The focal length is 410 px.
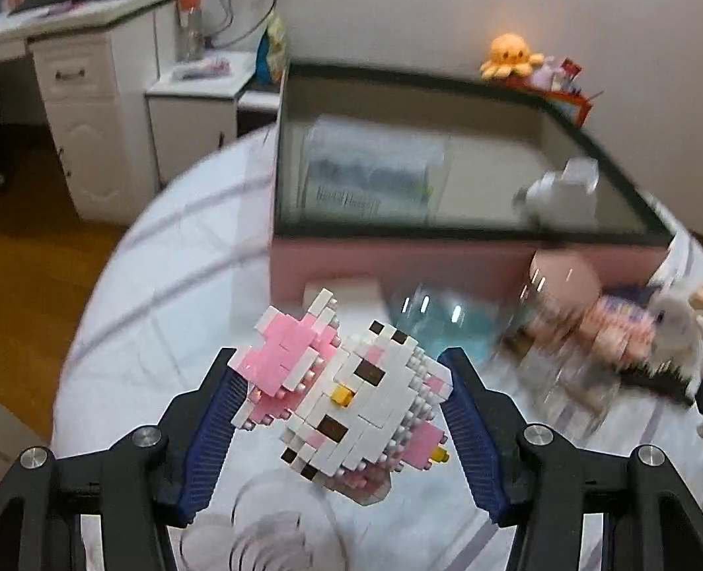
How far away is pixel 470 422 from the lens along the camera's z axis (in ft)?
0.29

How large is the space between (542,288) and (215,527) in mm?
186

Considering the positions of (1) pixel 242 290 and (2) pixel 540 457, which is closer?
(2) pixel 540 457

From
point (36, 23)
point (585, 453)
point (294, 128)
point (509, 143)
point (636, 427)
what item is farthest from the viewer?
point (36, 23)

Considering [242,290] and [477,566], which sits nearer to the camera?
[477,566]

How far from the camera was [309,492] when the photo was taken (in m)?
0.15

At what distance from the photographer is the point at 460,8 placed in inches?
42.89

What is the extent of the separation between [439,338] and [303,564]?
0.13m

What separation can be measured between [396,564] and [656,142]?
1898 millimetres

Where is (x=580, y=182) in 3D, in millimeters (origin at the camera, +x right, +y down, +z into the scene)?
(172, -73, 263)

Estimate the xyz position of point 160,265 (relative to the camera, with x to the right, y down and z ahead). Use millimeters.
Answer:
(-113, -11, 223)

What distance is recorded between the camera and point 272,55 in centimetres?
111.0

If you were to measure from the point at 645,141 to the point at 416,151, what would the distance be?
171.7 centimetres

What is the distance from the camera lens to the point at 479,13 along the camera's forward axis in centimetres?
109.3

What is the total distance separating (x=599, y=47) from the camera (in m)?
1.10

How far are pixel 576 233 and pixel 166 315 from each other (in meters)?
0.23

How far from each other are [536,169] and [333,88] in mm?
213

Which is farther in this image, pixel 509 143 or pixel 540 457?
pixel 509 143

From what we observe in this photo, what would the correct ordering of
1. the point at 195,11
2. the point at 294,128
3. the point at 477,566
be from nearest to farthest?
the point at 477,566 → the point at 294,128 → the point at 195,11

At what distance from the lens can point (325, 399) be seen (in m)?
0.09

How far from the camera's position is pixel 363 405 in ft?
0.30

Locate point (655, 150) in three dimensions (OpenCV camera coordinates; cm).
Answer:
(134.8, -55.3, 134.8)

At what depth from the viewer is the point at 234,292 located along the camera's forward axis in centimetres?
21.8
